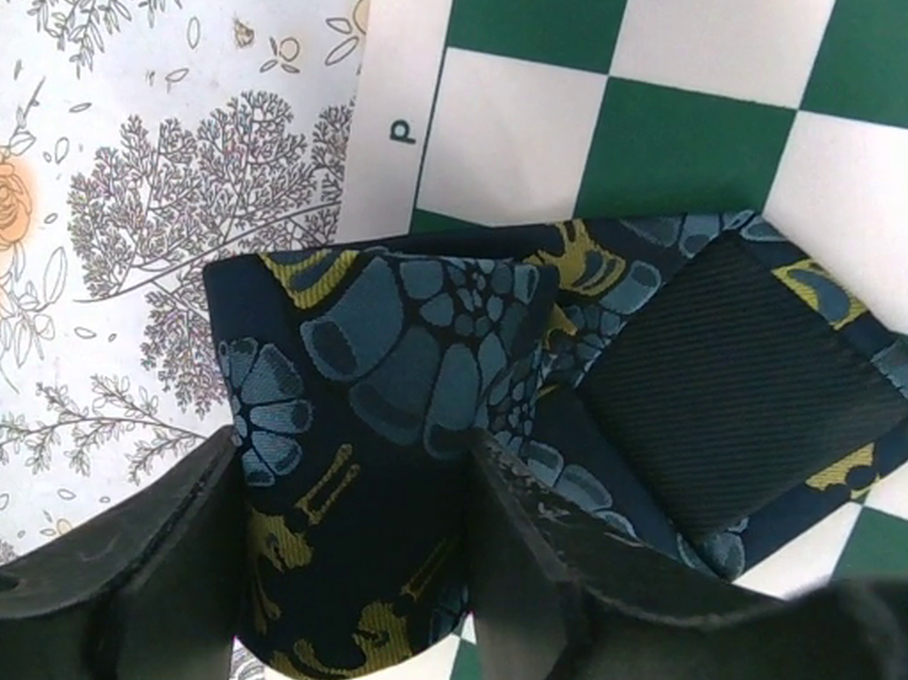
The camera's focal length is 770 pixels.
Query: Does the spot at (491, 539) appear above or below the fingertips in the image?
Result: below
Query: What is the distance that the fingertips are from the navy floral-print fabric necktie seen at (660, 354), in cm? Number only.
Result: 6.8
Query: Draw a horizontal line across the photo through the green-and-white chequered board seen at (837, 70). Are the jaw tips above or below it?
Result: below
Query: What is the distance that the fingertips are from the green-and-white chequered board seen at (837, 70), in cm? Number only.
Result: 11.5
